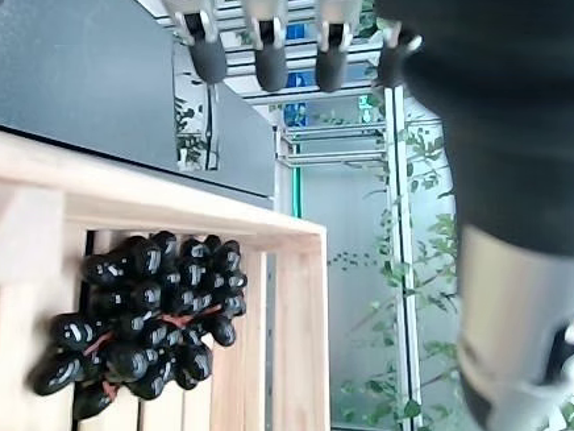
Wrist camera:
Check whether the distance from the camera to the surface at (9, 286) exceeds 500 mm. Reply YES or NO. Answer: NO.
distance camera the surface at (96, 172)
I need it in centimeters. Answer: 12.3 cm.
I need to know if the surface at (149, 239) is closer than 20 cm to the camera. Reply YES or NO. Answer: NO.
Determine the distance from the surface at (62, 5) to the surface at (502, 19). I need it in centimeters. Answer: 32.4 cm.
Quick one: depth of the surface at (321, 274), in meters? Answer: 0.404 m.
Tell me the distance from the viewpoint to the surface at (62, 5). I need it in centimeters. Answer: 29.2 cm.
